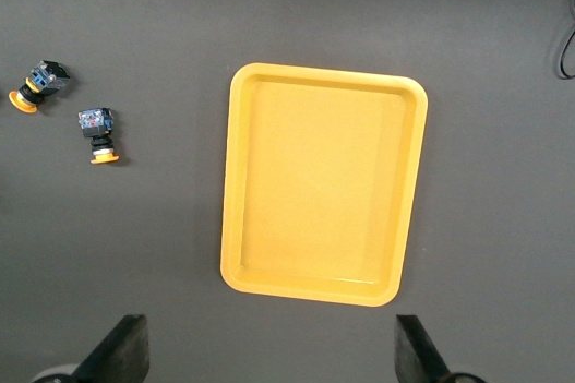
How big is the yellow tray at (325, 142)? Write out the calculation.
True size ≈ 33.5 cm
Edges: (307, 298), (331, 70)
Size in pixels = √((331 − 307)² + (298 − 70)²) = 229 px
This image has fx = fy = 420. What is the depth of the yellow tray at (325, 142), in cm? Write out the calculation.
Depth = focal length × true size / size in pixels = 420 × 33.5 / 229 = 61.4 cm
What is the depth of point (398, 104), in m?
0.590
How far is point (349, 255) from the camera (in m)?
0.642
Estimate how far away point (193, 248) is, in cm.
65.9
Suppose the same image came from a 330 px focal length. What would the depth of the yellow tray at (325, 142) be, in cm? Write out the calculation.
Depth = focal length × true size / size in pixels = 330 × 33.5 / 229 = 48.3 cm
